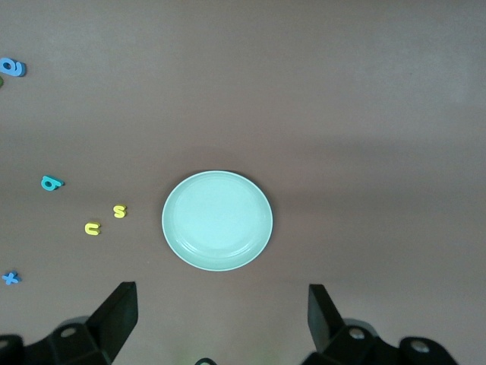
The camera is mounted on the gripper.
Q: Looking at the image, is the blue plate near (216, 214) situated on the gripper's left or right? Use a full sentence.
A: The blue plate is positioned to the gripper's left.
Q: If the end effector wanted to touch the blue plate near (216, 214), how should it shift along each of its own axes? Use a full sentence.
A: Shift 3.8 cm to the left, 4.2 cm down and 38.2 cm forward.
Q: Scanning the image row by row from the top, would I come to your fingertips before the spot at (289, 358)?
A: Yes.
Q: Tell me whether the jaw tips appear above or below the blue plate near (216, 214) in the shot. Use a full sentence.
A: In the shot, the jaw tips are below the blue plate near (216, 214).
